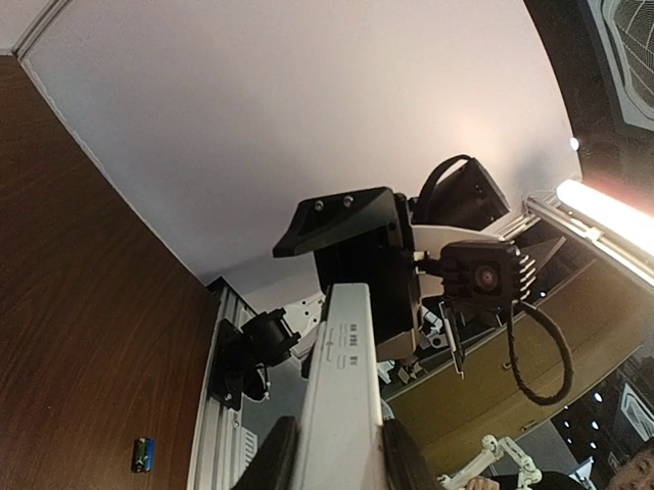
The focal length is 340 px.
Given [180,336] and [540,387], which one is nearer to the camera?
[180,336]

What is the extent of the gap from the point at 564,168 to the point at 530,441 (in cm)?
379.2

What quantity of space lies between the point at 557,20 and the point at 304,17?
2203 millimetres

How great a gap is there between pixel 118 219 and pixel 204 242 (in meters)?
0.205

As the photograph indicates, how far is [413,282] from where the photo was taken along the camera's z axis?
8.92 inches

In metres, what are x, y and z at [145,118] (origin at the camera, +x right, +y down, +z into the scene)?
(-0.368, -0.265, 0.561)

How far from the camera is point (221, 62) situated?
54.5cm

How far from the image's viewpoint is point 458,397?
8.541 ft

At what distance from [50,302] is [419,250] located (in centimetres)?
41.6

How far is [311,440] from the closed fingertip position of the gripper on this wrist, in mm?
11

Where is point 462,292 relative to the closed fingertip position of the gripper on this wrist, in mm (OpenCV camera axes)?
(75, -31, 105)

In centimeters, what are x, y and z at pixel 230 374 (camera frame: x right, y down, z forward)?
(-18.3, 20.5, 55.4)

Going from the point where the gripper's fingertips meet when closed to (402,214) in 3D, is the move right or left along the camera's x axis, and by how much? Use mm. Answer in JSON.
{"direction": "right", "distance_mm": 42}

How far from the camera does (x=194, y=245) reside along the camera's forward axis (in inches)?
27.38

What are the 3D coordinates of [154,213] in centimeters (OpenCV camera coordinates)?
(-37.3, -8.6, 64.0)

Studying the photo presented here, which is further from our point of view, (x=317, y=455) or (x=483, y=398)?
(x=483, y=398)

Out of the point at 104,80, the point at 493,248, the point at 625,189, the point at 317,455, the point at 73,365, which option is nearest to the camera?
the point at 317,455

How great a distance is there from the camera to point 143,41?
0.495 meters

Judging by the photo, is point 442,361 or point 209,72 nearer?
point 209,72

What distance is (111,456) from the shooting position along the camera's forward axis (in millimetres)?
277

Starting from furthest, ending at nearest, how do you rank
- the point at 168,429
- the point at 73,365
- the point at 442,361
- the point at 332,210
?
1. the point at 442,361
2. the point at 168,429
3. the point at 73,365
4. the point at 332,210

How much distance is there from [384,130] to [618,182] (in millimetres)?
2554

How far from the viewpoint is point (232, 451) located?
1.478ft

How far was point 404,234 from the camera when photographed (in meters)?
0.224

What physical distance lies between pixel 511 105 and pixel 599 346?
2.441 m

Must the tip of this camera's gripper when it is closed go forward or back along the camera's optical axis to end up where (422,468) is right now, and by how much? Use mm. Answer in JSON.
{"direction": "back", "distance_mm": 28}

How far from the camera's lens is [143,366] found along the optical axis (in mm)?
408
